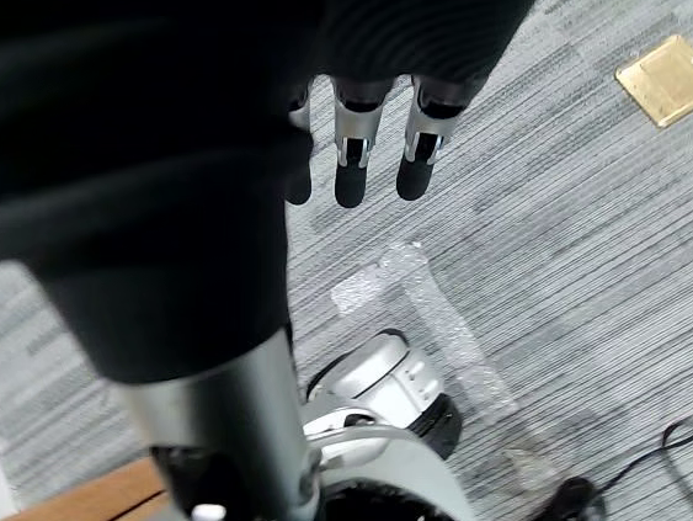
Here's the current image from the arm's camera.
The spot at (440,239) is farther from the camera than the spot at (367,104) by 56 cm.
The estimated depth of the brass floor plate at (668,76) from the camera is 68 cm.
Of the spot at (608,347) and the spot at (470,115), the one with the larger depth is the spot at (470,115).
Comparing how far the spot at (565,198) and the spot at (254,478) are from the camera, the farther is the spot at (565,198).
In the real scene, the brass floor plate at (668,76) and the spot at (367,104) are separated by 80 cm, point to point.
The spot at (602,451) is at a depth of 60 cm.
Straight-line distance, the spot at (440,239) to the spot at (608,347): 32 cm.
